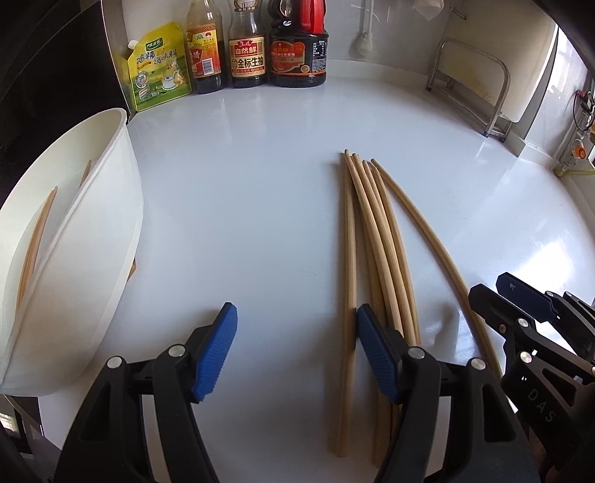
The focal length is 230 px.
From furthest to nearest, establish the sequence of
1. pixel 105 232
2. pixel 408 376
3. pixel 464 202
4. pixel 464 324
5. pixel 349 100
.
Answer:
1. pixel 349 100
2. pixel 464 202
3. pixel 464 324
4. pixel 105 232
5. pixel 408 376

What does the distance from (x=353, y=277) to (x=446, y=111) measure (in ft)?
1.408

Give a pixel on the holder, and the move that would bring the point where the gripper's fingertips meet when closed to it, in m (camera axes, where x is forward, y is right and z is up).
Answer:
[112,223], offset (-0.034, -0.104, 0.049)

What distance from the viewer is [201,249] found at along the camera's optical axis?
0.480 feet

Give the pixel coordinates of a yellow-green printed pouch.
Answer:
(158, 71)

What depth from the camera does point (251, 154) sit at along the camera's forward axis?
20.2 cm

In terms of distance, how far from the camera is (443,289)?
13.2 cm

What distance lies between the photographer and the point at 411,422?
0.139 feet

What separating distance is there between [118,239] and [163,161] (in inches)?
5.44

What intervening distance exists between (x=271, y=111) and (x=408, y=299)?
26.9 cm

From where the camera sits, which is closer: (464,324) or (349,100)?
(464,324)

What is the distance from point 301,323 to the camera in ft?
0.400

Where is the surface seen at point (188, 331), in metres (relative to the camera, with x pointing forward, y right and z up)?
(0.117, -0.063, -0.048)

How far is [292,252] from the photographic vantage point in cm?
14.6

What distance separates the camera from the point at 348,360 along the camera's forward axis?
109 mm

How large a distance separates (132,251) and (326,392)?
15.0 centimetres

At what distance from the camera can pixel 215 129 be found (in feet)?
0.769

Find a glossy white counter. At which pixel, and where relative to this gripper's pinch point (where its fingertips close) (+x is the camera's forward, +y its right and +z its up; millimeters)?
(242, 186), offset (48, -45, 87)

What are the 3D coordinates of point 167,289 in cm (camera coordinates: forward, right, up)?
(13.0, -8.5, -2.6)

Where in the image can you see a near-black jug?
[298, 48]

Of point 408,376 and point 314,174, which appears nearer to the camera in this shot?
point 408,376
